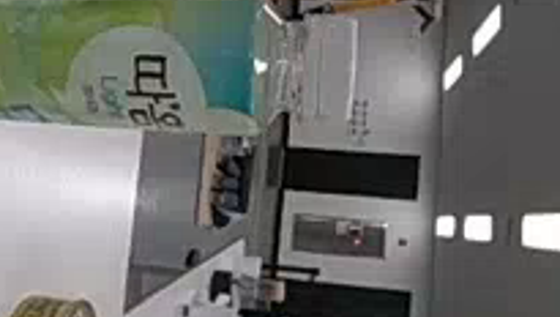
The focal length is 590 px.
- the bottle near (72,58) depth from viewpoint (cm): 21.1
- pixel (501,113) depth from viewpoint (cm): 702.7
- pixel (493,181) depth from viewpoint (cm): 711.3
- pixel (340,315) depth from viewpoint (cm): 1053.1
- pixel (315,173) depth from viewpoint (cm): 1076.2
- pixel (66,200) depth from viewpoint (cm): 40.1
